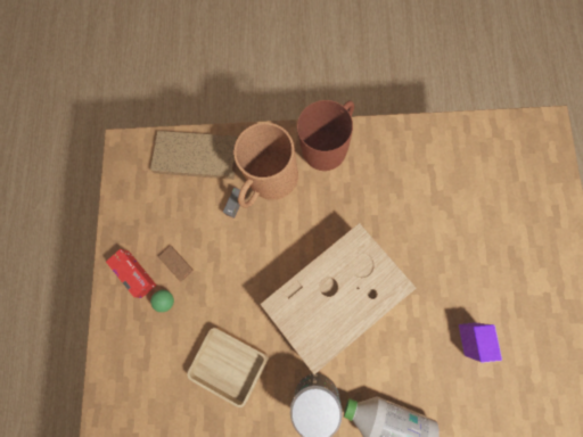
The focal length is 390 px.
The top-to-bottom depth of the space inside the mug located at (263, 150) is 12.5 centimetres.
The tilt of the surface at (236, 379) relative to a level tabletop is 0 degrees.
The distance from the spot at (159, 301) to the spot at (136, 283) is 5.6 centimetres.
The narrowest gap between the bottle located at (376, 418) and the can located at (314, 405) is 1.0 centimetres.
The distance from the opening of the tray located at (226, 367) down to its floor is 2.4 centimetres.
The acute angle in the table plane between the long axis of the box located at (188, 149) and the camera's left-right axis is 6 degrees.
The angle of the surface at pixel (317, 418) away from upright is 90 degrees.
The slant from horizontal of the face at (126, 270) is 1 degree.
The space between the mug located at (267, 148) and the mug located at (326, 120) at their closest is 1.6 centimetres.
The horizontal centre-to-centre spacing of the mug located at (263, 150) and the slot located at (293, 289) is 22.1 centimetres.
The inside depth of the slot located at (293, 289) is 0.6 centimetres.
